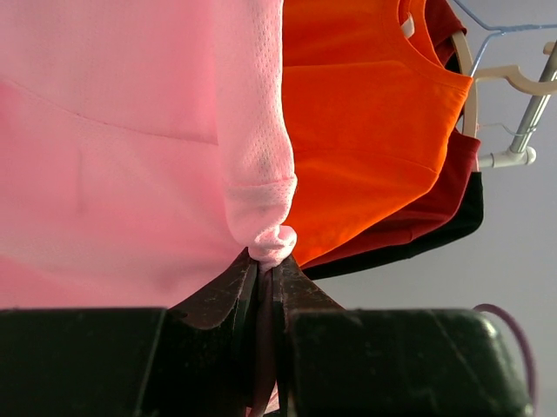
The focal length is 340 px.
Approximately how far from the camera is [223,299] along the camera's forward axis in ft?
0.281

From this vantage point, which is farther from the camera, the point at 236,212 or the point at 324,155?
the point at 324,155

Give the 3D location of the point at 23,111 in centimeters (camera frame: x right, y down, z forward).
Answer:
(-13.4, -5.3, 17.4)

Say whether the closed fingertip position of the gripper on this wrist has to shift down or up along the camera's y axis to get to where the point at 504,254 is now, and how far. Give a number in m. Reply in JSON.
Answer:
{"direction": "down", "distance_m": 0.061}

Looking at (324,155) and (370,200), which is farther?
(324,155)

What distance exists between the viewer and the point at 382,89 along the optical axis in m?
0.373

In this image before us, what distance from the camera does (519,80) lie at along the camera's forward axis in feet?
1.398

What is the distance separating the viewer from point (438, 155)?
32.8 centimetres

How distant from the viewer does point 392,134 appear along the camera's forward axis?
1.147 feet

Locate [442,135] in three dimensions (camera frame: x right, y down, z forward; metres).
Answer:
(0.159, -0.077, 0.333)

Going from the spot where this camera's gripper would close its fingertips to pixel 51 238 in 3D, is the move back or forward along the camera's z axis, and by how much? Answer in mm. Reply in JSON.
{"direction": "forward", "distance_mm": 22}

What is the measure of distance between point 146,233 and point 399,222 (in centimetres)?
29.2

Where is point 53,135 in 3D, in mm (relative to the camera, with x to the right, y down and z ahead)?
(-117, -40, 173)

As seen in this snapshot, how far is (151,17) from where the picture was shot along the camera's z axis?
152 mm

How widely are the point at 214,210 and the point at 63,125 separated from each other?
0.091 m

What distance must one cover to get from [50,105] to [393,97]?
316 mm

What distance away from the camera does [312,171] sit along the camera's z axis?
1.144 feet

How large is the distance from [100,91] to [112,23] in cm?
3.2

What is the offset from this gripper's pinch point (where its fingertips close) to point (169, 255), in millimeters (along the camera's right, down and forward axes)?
(-49, 4, 16)

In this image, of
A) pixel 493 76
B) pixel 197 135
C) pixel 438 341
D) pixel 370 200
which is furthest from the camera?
pixel 493 76

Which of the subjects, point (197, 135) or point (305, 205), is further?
point (305, 205)

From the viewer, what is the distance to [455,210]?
0.390 metres

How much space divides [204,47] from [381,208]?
0.221 meters

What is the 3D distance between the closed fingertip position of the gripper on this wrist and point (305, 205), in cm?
18.4

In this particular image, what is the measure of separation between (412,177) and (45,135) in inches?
11.46

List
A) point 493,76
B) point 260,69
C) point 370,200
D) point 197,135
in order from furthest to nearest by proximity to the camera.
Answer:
point 493,76 → point 370,200 → point 197,135 → point 260,69

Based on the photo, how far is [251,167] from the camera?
0.380ft
